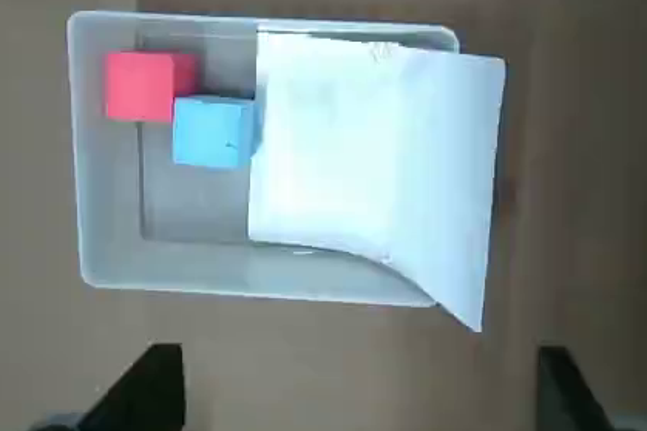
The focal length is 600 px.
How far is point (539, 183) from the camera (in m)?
0.609
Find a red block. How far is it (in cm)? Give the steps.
Position in the image: (142, 82)
Edge pixels: (106, 85), (197, 88)
Span in the image = √((197 − 106)² + (88 − 85)²) = 91 px
Actual span ≈ 8.0 cm
Depth = focal length × actual span ÷ span in the image = 600 × 8.0 ÷ 91 = 52.7 cm
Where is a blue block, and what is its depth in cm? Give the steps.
Position in the image: (212, 125)
Edge pixels: (173, 132), (254, 132)
Span in the image = 254 − 173 = 81 px
Actual span ≈ 7.2 cm
Depth = focal length × actual span ÷ span in the image = 600 × 7.2 ÷ 81 = 53.3 cm
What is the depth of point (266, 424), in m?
0.668
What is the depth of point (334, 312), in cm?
64.1
